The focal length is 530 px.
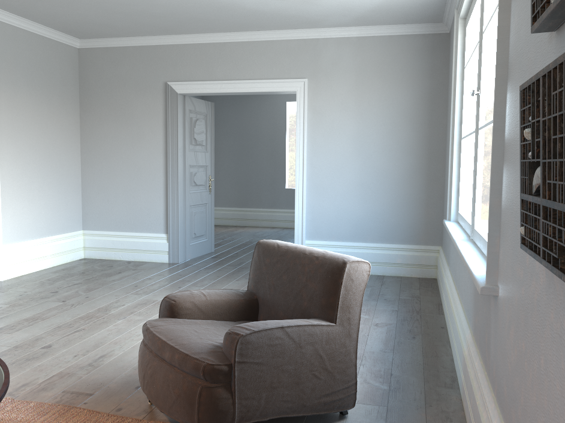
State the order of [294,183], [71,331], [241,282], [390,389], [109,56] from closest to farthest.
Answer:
[390,389] < [71,331] < [241,282] < [109,56] < [294,183]

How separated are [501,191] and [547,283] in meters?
0.78

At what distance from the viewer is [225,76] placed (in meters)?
6.26

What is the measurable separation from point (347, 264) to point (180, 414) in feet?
3.19

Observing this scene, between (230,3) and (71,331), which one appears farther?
(230,3)

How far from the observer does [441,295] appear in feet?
15.9

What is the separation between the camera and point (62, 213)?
6482 millimetres

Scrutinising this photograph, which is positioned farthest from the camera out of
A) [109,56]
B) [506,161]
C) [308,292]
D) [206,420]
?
[109,56]

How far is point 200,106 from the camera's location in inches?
274

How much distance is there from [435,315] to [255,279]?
206 centimetres

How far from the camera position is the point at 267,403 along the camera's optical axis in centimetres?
226

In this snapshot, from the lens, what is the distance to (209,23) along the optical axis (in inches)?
225

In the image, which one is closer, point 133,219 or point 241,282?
point 241,282

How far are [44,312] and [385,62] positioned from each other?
420 centimetres

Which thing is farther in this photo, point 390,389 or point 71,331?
point 71,331

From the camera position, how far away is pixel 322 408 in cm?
245

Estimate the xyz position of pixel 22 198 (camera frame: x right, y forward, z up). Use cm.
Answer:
(-283, 582, 14)

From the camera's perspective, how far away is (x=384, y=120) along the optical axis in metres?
5.86

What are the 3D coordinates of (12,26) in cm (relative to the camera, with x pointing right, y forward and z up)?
(-282, 561, 195)

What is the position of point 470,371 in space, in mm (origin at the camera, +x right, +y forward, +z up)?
(905, 2542, -773)

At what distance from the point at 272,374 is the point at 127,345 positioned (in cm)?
169

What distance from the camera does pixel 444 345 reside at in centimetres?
365

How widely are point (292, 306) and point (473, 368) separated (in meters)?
0.92
